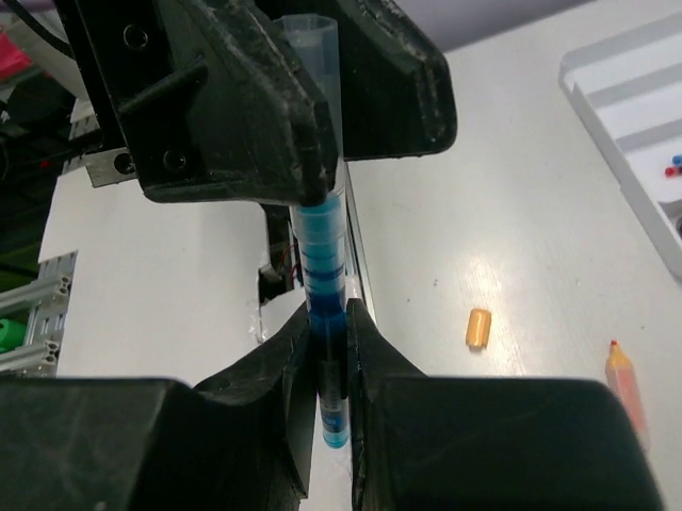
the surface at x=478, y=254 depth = 523 mm
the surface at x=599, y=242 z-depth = 484 mm
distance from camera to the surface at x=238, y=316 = 591 mm
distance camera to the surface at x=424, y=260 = 542 mm
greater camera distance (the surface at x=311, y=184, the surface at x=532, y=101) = the surface at x=532, y=101
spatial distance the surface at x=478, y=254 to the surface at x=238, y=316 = 338 mm
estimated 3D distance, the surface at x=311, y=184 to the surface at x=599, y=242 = 505 mm
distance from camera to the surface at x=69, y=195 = 832 mm
